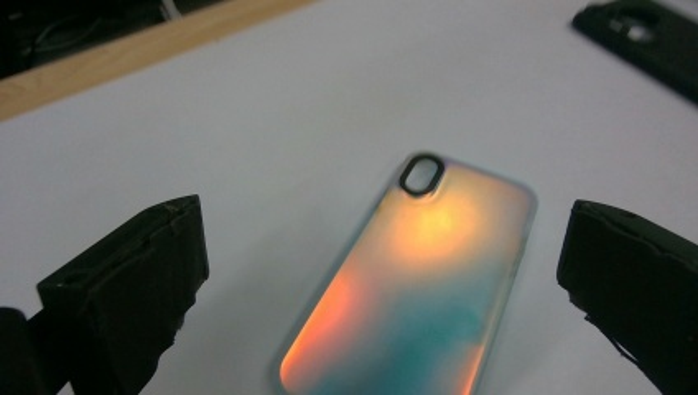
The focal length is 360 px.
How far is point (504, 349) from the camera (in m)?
0.155
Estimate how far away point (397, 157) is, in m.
0.219
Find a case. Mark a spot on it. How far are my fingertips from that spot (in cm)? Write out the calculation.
Where the fingertips would meet: pixel (379, 221), depth ≈ 11.4 cm
Case: pixel (420, 278), depth ≈ 17.5 cm
Forward = object depth − fingertip depth = 17.5 − 11.4 = 6.1 cm
Right of the fingertips ≈ 2.5 cm
Down from the fingertips ≈ 3.2 cm
Distance = √(forward² + right² + down²) = √(6.1² + 2.5² + 3.2²) = 7.3 cm
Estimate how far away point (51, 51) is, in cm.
139.3
